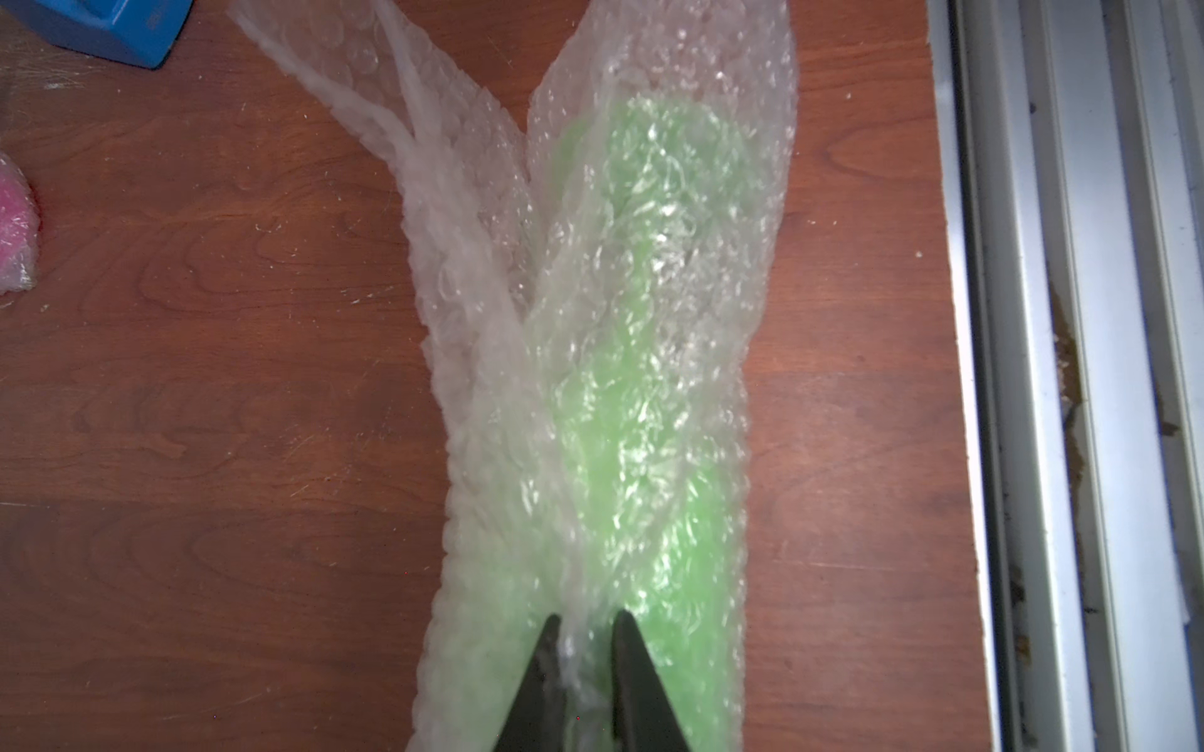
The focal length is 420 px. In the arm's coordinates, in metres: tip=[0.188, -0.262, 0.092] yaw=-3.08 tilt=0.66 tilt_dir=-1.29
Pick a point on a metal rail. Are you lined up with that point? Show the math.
Metal rail: pixel (1074, 390)
Going straight down, the gripper lands at: (594, 624)
Error right in the picture ≈ 0.170 m
Error up in the picture ≈ 0.058 m
Picture right, in the arm's axes = (cos(yaw), sin(yaw)) = (cos(-3.08), sin(-3.08)) = (-0.998, -0.062)
Picture up, in the arm's axes = (-sin(yaw), cos(yaw)) = (0.062, -0.998)
Move = error right × picture right + error up × picture up = 0.170 × (-0.998, -0.062) + 0.058 × (0.062, -0.998) = (-0.166, -0.068) m
Goal = tip + move = (0.188, -0.262) + (-0.166, -0.068) = (0.022, -0.330) m
Length of the move = √((-0.166)² + (-0.068)²) = 0.179 m
Lined up (within 0.02 m)? 0.179 ≥ 0.02, so no
